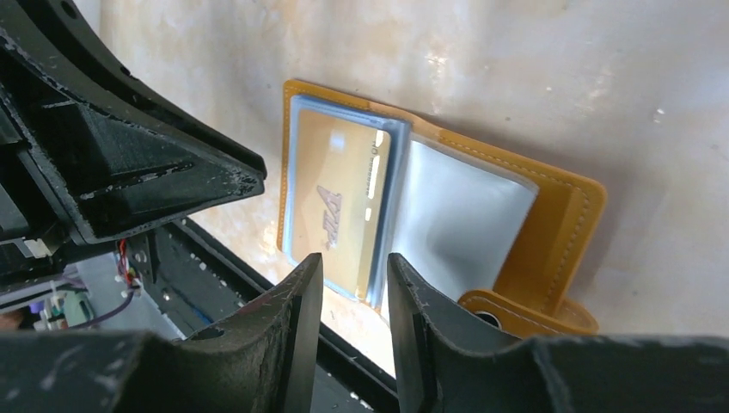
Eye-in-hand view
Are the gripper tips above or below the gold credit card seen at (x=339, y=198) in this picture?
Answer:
The gripper tips appear below the gold credit card seen at (x=339, y=198) in the picture.
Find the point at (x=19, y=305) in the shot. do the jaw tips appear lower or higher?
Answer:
In the shot, the jaw tips appear higher than the point at (x=19, y=305).
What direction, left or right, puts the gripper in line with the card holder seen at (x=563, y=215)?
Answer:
Right, as far as I can tell.
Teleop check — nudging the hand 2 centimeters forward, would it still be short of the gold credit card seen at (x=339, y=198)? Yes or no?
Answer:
yes
